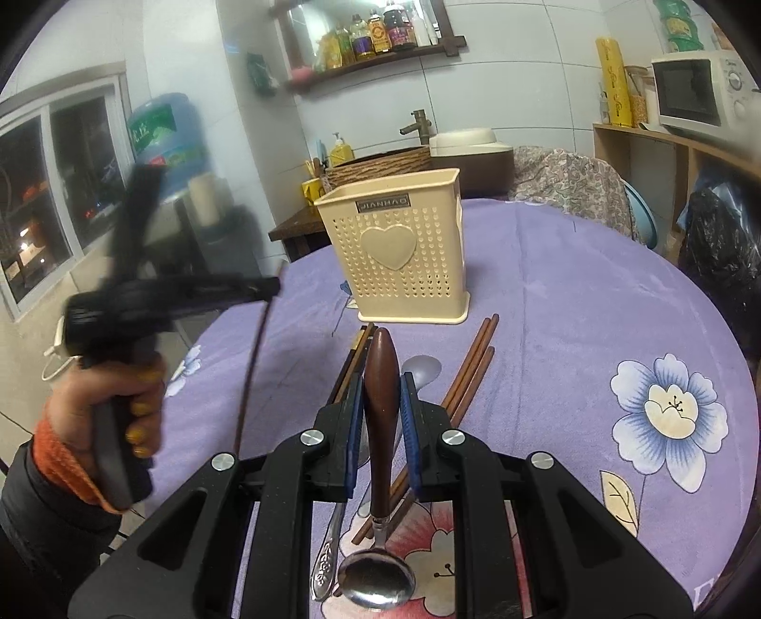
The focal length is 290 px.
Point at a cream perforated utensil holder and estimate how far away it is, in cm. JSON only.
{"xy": [404, 248], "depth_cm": 28.0}
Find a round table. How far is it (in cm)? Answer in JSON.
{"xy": [571, 310], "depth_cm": 27.9}
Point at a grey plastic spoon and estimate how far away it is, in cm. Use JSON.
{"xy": [421, 369], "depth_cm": 27.0}
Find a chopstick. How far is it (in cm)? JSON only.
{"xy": [250, 367], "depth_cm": 31.6}
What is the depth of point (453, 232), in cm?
25.7
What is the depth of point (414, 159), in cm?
79.9
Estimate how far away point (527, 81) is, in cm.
79.6
